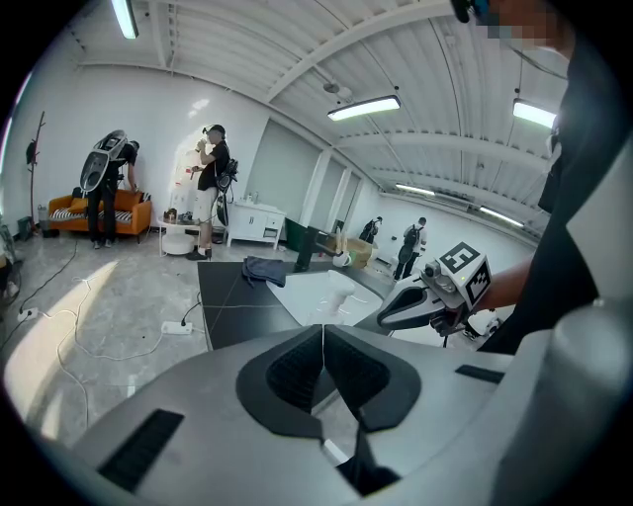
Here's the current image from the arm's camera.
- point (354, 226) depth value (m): 4.9
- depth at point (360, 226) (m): 5.0
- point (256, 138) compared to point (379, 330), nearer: point (379, 330)
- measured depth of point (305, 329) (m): 0.1
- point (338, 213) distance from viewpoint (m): 4.6
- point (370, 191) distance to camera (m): 4.7
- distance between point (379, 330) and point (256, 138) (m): 3.4
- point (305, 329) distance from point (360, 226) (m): 5.2
